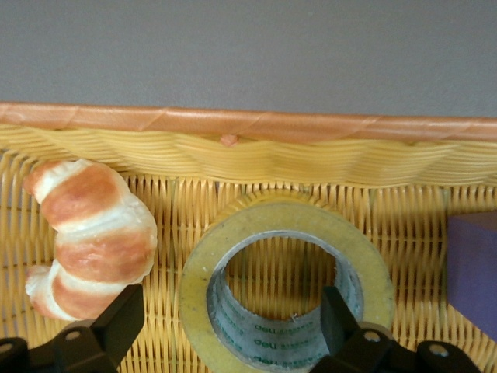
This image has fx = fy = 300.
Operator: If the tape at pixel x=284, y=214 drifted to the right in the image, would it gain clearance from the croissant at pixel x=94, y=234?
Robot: yes
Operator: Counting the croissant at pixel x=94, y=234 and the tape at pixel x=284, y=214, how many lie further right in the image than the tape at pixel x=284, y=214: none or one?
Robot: none
